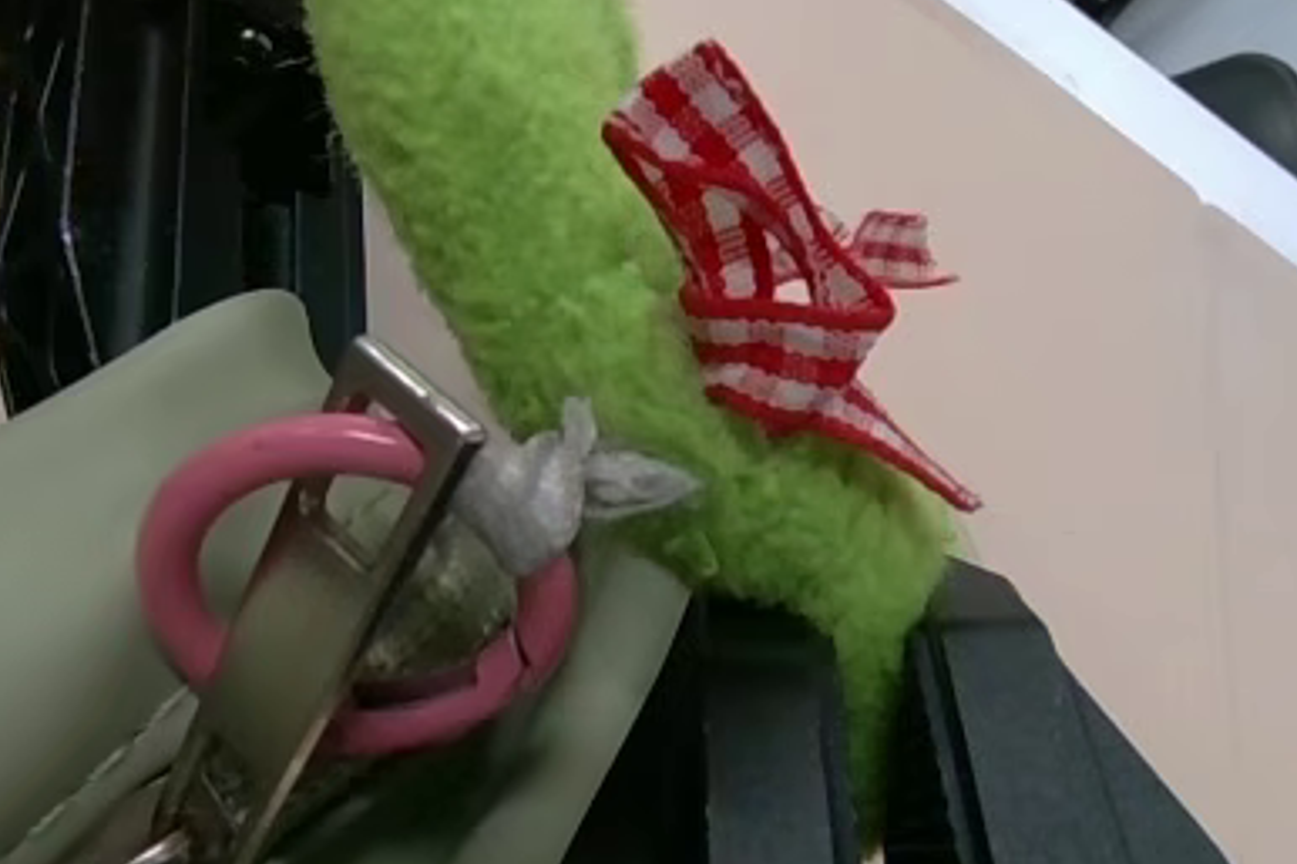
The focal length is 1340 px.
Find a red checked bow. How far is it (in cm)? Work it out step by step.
Position in the image: (781, 284)
Opposite edges: (713, 43), (881, 461)
Apparent size = √((881 - 713)² + (461 - 43)²) = 450 px
Actual size ≈ 2.6 cm
Depth = focal length · actual size / apparent size = 1340 · 2.6 / 450 = 7.7 cm
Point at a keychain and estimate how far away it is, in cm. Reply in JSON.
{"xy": [532, 213], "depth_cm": 7.5}
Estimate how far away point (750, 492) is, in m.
0.08
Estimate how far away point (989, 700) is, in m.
0.07
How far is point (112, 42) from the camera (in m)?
0.12
